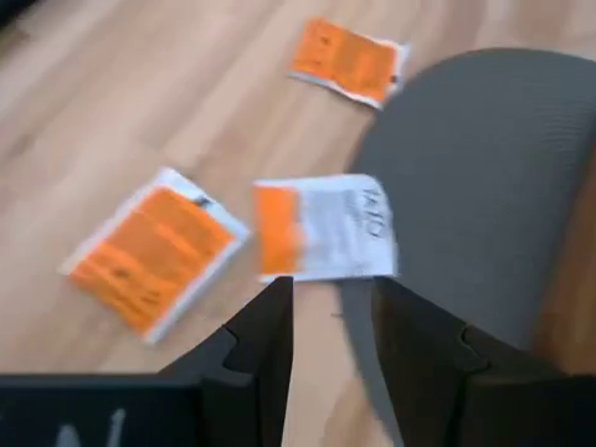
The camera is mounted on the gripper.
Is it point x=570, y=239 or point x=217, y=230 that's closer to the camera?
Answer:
Point x=217, y=230 is nearer the lens.
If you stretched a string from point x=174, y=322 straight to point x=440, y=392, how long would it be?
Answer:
6.6 inches
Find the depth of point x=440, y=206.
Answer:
It's 10.1 inches away.
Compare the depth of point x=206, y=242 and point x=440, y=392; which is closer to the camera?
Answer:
Point x=440, y=392, it seems.
